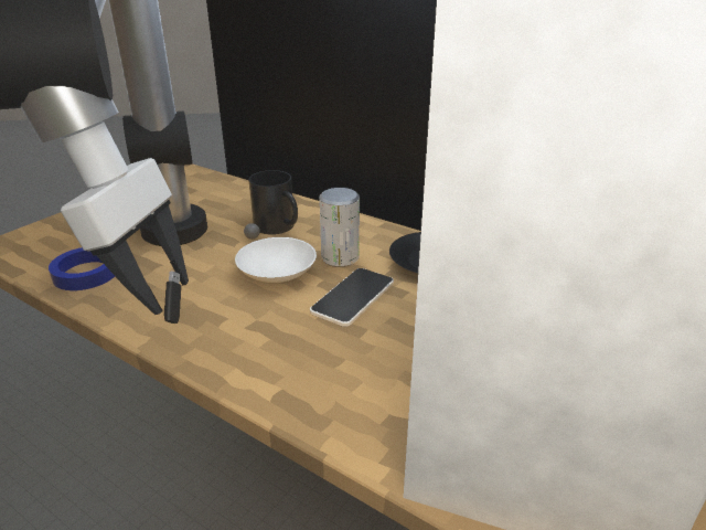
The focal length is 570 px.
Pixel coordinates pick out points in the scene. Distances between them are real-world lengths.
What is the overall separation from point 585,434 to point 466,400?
97 millimetres

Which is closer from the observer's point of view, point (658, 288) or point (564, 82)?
point (564, 82)

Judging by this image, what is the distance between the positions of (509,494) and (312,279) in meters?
0.499

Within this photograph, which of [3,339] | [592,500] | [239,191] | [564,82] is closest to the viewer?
[564,82]

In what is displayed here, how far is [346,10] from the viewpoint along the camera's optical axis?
3.679 ft

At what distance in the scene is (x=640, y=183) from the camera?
1.156ft

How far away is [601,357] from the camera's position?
420mm

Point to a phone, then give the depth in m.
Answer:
(351, 297), 0.876 m

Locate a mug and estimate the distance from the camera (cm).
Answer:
[273,201], 103.9 cm

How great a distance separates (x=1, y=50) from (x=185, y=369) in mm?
434

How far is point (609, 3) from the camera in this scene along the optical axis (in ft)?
1.026

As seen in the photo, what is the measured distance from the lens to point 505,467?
1.667ft

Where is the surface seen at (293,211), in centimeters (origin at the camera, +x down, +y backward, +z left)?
(-9.7, -103.1, 10.7)

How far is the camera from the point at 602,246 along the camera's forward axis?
380 mm

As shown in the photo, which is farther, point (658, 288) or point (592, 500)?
point (592, 500)

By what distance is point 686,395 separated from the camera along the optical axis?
411 mm

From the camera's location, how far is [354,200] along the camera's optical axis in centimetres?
91.7

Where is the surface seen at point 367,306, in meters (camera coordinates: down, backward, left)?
(0.063, -0.861, -0.023)

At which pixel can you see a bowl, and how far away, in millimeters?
(276, 258), 986 millimeters

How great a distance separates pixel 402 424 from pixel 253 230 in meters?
0.511

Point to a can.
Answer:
(340, 226)
